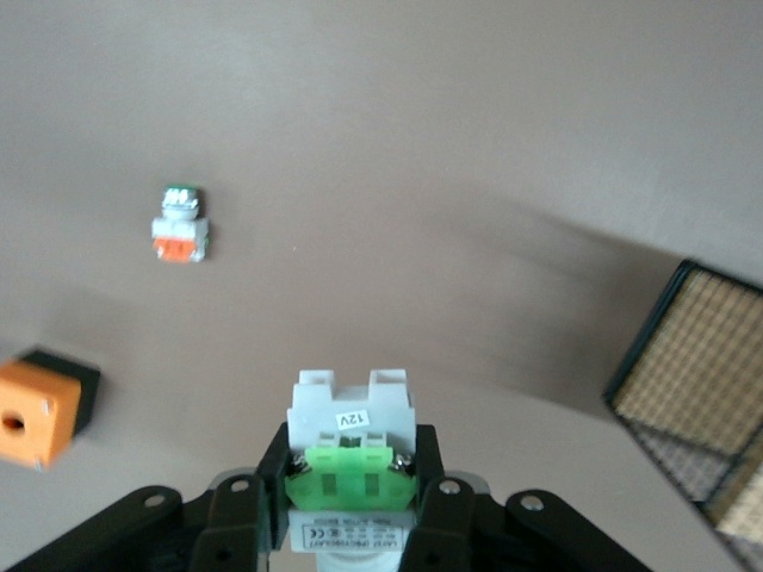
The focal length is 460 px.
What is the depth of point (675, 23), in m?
0.361
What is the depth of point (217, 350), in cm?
45.6
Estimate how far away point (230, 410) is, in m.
0.476
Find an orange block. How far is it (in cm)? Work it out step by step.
Pixel: (38, 398)
Endpoints: (40, 367), (40, 468)
Size in pixels = 468 - 367 = 101 px
Physical size ≈ 9.3 cm
Depth = focal length * physical size / size in pixels = 460 * 9.3 / 101 = 42.4 cm
